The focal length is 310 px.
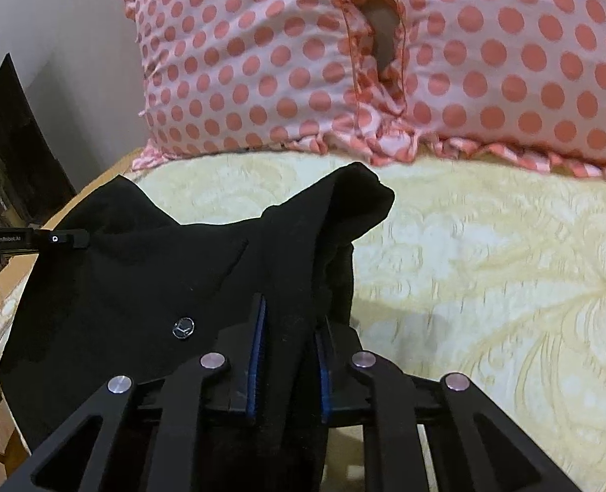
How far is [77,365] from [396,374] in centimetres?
22.5

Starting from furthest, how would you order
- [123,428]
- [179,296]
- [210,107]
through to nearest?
1. [210,107]
2. [179,296]
3. [123,428]

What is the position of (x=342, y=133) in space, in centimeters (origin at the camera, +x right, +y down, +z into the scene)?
(4.8, -13.5, 34.6)

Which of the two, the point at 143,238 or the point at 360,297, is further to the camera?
the point at 143,238

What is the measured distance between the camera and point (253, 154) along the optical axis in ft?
1.417

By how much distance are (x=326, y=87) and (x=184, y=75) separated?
24.0cm

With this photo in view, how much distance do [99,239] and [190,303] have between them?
14.2cm

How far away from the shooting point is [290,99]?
366mm

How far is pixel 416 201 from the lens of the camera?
0.262 m

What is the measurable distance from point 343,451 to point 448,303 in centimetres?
11.1

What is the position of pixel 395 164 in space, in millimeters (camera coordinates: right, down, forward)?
(103, -88, 315)

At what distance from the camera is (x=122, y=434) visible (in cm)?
5.1

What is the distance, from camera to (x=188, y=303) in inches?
7.31

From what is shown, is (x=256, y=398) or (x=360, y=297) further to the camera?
(x=360, y=297)

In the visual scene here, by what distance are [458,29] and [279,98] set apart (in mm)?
244

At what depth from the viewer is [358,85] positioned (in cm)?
34.9

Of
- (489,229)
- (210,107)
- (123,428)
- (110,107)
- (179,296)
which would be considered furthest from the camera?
(110,107)

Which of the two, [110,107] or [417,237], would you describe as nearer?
[417,237]

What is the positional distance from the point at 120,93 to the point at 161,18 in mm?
373

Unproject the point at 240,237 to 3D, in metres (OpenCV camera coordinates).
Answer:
(-0.041, -0.006, 0.199)

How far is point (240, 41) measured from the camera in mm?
346

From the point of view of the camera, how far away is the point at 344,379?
0.076m

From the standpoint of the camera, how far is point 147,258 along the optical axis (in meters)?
0.218
